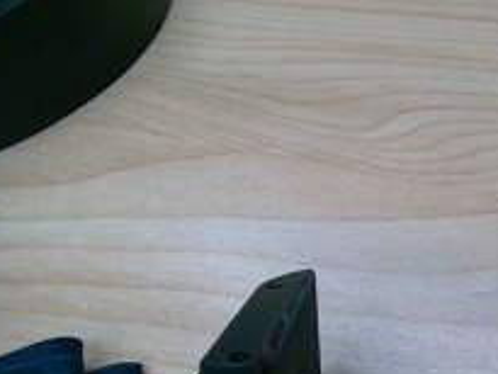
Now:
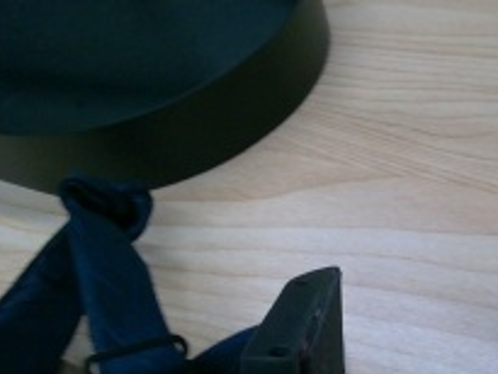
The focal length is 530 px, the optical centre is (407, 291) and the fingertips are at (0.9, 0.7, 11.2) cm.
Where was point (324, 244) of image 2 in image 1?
[139, 238]
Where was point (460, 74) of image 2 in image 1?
[323, 30]
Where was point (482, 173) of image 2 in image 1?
[339, 146]
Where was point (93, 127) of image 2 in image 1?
out of view
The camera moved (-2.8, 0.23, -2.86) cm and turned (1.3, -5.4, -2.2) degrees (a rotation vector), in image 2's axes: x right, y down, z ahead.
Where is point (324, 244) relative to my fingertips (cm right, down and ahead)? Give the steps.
Same point in image 1: (139, 238)
Lens distortion: small
With the camera's turn undone = (139, 238) rotated by (-1.3, 5.4, 2.2) degrees = (201, 243)
Disparity in x = 201 - 324 = -123 px
Pixels from centre = 201 - 407 = -206 px
Depth = (focal length × move right - pixels from centre × move ahead) / disparity = (530 × (-2.8) - (-206) × (-2.86)) / (-123) = (-1484 - 589.16) / (-123) = -2073.16 / (-123) = 16.9 cm
Right of the camera = (x - centre x) × depth / focal length = (324 - 407) × 16.9 / 530 = -2.6 cm
Down from the camera = (y - centre y) × depth / focal length = (244 - 291) × 16.9 / 530 = -1.5 cm
From the fingertips = (right, down, depth) - fingertips = (-2.6, -1.5, 16.9) - (0.9, 0.7, 11.2) = (-3.5, -2.2, 5.7) cm
Between the fingers? no
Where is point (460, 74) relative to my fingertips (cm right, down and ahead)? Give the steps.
Same point in image 1: (323, 30)
Lens distortion: small
With the camera's turn undone = (323, 30) rotated by (-1.3, 5.4, 2.2) degrees = (384, 45)
Disparity in x = 384 - 460 = -76 px
Pixels from centre = 384 - 407 = -23 px
Depth = (focal length × move right - pixels from centre × move ahead) / disparity = (530 × (-2.8) - (-23) × (-2.86)) / (-76) = (-1484 - 65.78) / (-76) = -1549.78 / (-76) = 20.4 cm
Right of the camera = (x - centre x) × depth / focal length = (460 - 407) × 20.4 / 530 = 2.0 cm
Down from the camera = (y - centre y) × depth / focal length = (74 - 291) × 20.4 / 530 = -8.4 cm
From the fingertips = (right, down, depth) - fingertips = (2.0, -8.4, 20.4) - (0.9, 0.7, 11.2) = (1.1, -9.1, 9.2) cm
Between the fingers? no
